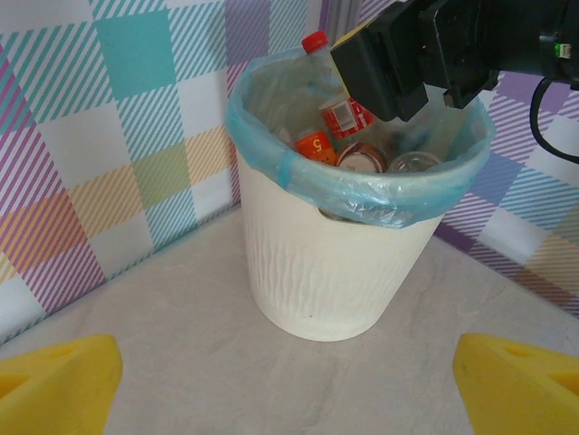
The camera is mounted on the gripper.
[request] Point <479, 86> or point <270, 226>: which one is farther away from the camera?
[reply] The more distant is point <270, 226>.
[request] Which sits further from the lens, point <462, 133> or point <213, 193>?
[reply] Point <213, 193> lies farther out.
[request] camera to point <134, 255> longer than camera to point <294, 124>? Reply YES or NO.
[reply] YES
